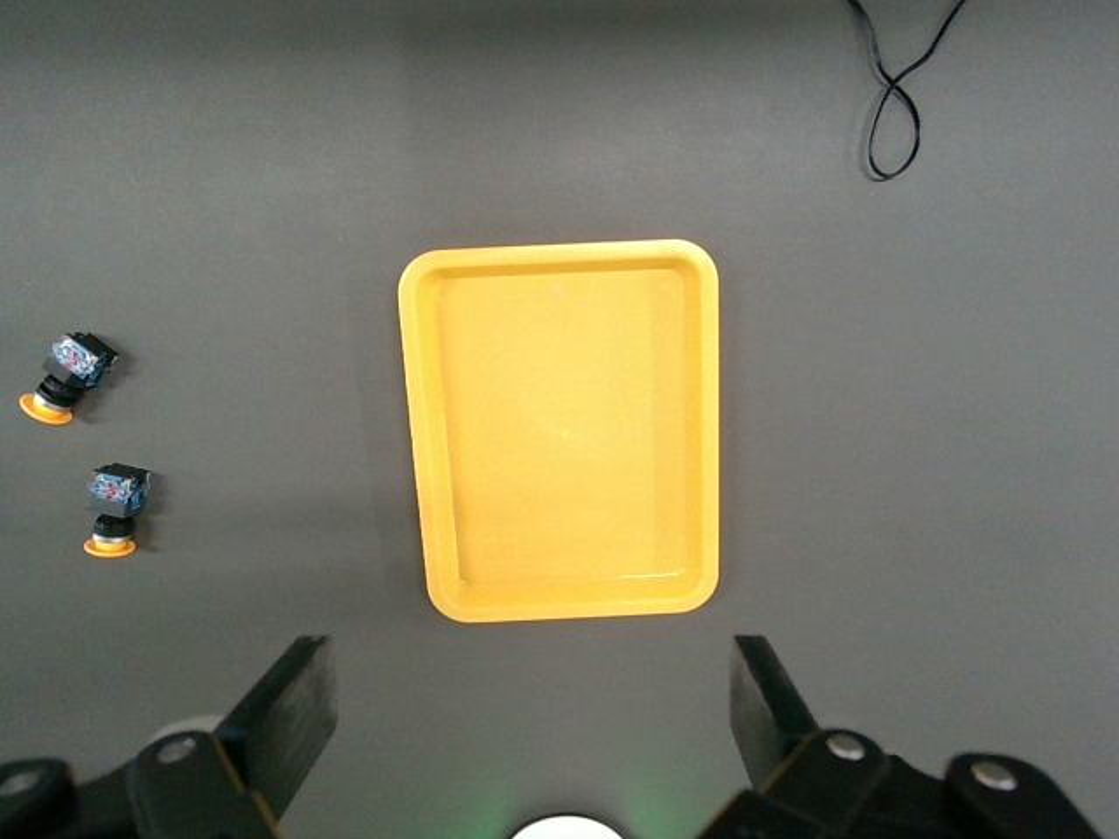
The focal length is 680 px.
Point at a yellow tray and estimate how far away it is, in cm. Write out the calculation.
Pixel: (560, 430)
Endpoints: (556, 246), (573, 618)
Span in the image = √((573 − 556)² + (618 − 246)²) = 372 px
Real span ≈ 33.5 cm
Depth = focal length × real span ÷ span in the image = 680 × 33.5 ÷ 372 = 61.2 cm
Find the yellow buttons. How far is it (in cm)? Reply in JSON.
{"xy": [65, 376], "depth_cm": 57.7}
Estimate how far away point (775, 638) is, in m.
0.663
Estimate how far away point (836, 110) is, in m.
0.561
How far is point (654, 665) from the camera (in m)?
0.668
